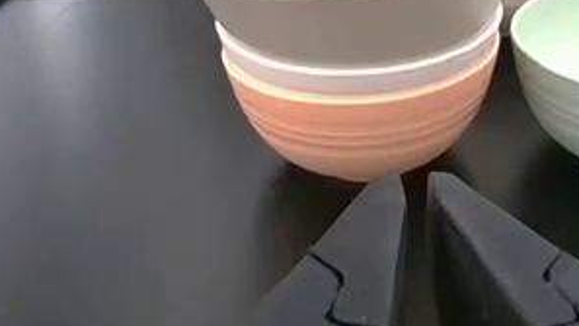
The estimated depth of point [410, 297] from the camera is 0.290 m.
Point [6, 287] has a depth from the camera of 0.335 m.
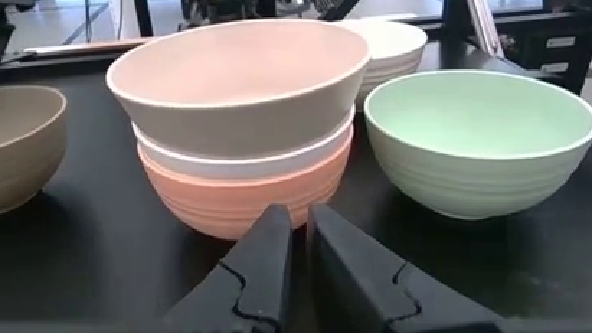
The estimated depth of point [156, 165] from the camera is 0.276 m.
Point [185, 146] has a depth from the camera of 0.254 m.
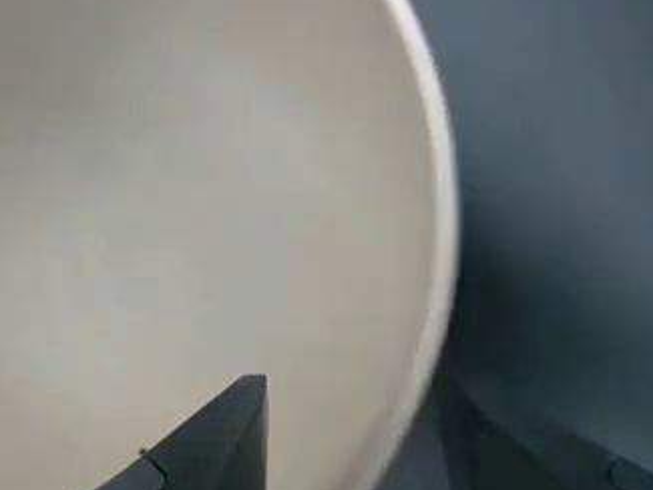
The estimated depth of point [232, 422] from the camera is 0.081 m.
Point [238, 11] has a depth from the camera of 0.142 m.
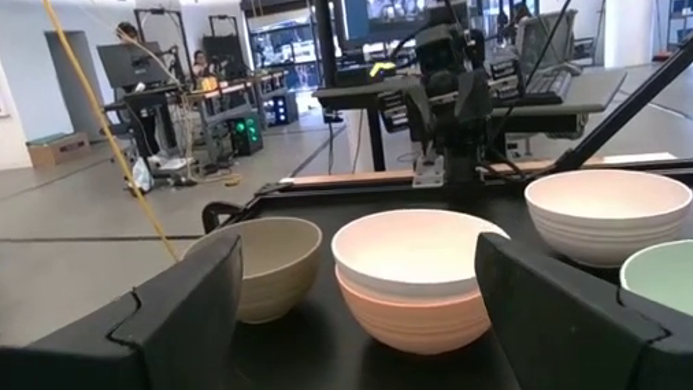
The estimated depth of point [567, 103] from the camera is 1.046 m.
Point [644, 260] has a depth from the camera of 0.357 m.
